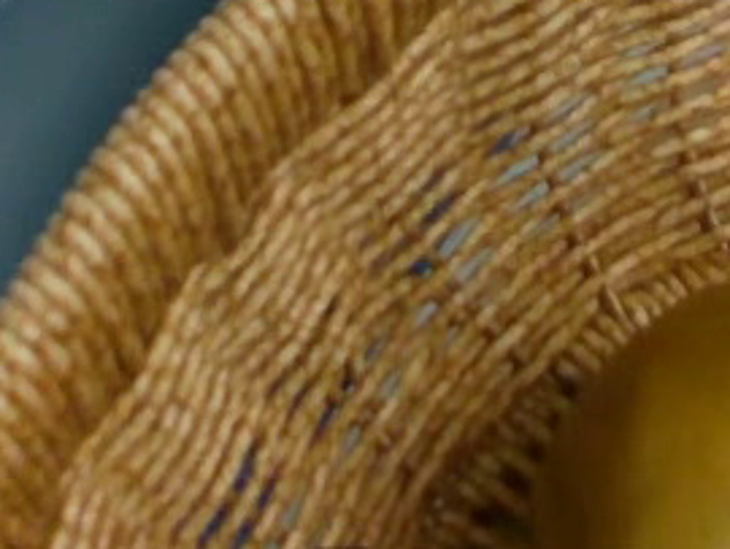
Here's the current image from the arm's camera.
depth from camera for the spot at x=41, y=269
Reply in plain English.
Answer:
The camera depth at the spot at x=41, y=269 is 17.1 cm.
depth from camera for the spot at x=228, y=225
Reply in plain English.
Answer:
The camera depth at the spot at x=228, y=225 is 19.0 cm.
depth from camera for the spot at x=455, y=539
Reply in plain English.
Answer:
The camera depth at the spot at x=455, y=539 is 22.9 cm.
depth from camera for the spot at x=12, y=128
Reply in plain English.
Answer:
The camera depth at the spot at x=12, y=128 is 43.1 cm.
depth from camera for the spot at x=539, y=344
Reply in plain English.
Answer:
The camera depth at the spot at x=539, y=344 is 23.3 cm.
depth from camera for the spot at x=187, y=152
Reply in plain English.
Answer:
The camera depth at the spot at x=187, y=152 is 17.8 cm.
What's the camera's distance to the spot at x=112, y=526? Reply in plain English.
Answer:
From the viewpoint of this photo, the spot at x=112, y=526 is 19.4 cm away.
